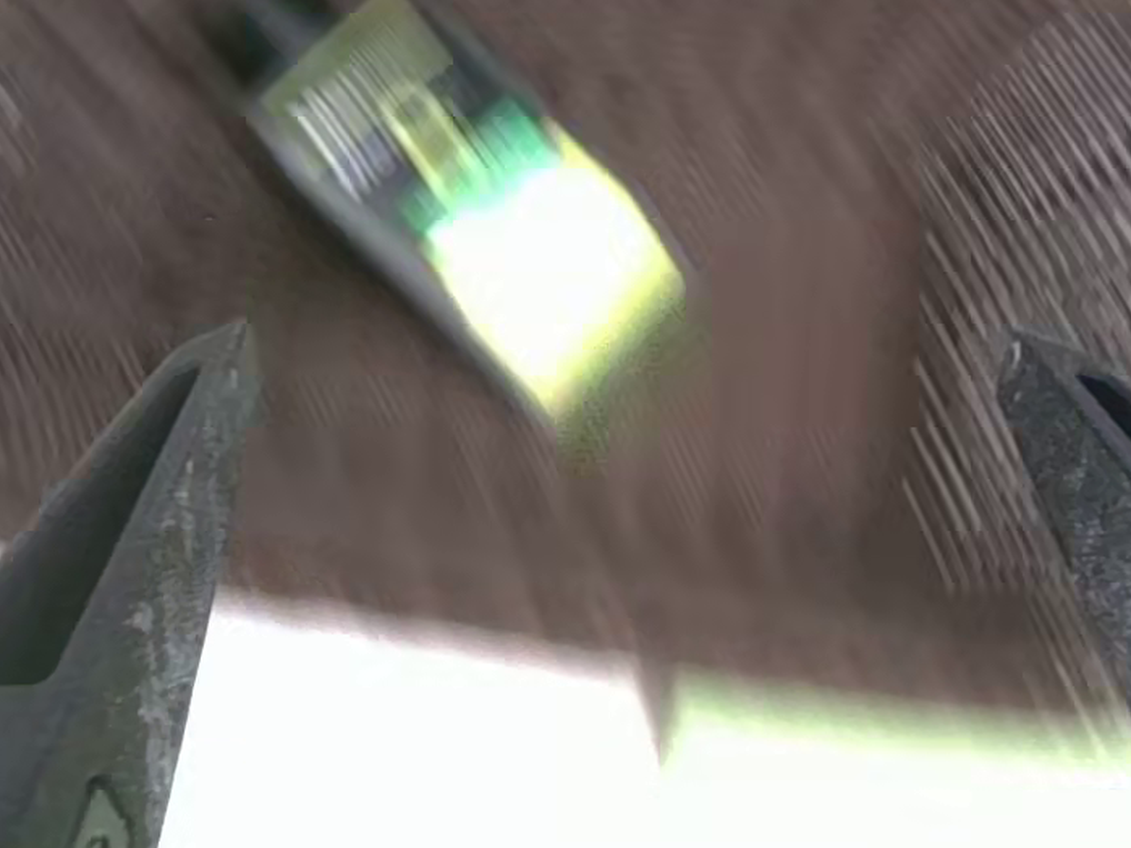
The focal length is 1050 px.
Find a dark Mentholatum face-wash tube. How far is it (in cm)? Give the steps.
Pixel: (437, 167)
Edges: (366, 256), (522, 94)
Span in pixels = √((522 − 366)² + (256 − 94)²) = 225 px
Physical span ≈ 6.1 cm
Distance from the camera = focal length × physical span ÷ span in pixels = 1050 × 6.1 ÷ 225 = 28.5 cm
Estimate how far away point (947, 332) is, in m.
0.32
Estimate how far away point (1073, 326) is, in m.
0.28
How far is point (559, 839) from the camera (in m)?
0.29
